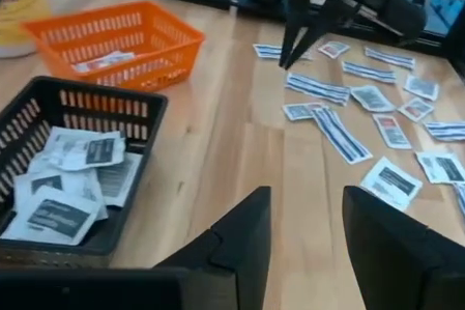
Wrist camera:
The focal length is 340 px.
[request] Hit the yellow-labelled bottle at column 1, row 41 from its left side, as seen in the image: would it move toward the picture's middle?
[reply] yes
[request] In top-left-origin pixel coordinates, would checking whether the y of the white packet at column 56, row 224 is below the y of the yellow-labelled bottle at column 1, row 41 numerically return true?
[reply] no
[request] Compared with the right side of the image, does the left side show more or less of the black basket at column 56, row 102?
[reply] more
[request] A laser rangefinder at the camera fires one pulse that strikes both the yellow-labelled bottle at column 1, row 41 and the white packet at column 56, row 224. Does the reflection off the yellow-labelled bottle at column 1, row 41 come back earlier?
[reply] no
